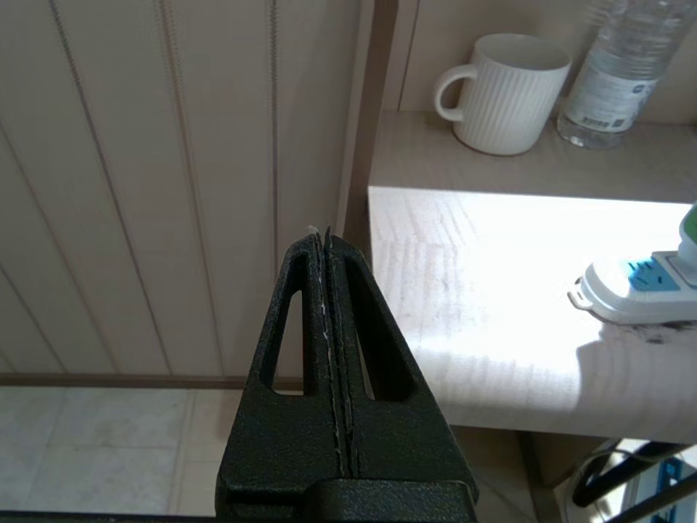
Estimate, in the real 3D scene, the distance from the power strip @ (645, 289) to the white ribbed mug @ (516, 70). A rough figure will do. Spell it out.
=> twenty-two centimetres
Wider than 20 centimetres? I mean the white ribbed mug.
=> nope
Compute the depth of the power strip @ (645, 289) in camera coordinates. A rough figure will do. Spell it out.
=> thirty-four centimetres
